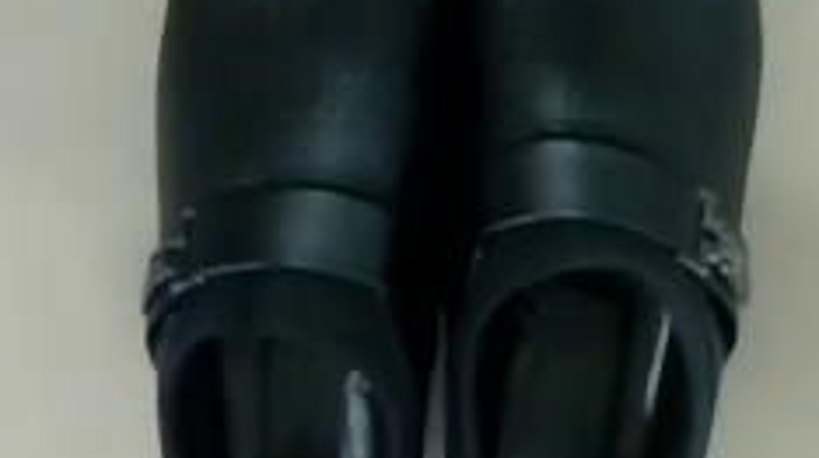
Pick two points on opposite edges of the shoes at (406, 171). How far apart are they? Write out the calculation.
Actual size ≈ 16.2 cm
Edge pixels: (158, 160), (742, 187)
Size in pixels = √((742 − 158)² + (187 − 160)²) = 585 px
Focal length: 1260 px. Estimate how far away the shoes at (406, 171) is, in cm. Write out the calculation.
Depth = focal length × actual size ÷ size in pixels = 1260 × 16.2 ÷ 585 = 34.9 cm
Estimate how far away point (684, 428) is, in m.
0.32
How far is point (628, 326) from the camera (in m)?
0.34
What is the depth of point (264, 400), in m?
0.34
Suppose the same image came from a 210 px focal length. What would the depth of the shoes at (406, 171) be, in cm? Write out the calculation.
Depth = focal length × actual size ÷ size in pixels = 210 × 16.2 ÷ 585 = 5.8 cm
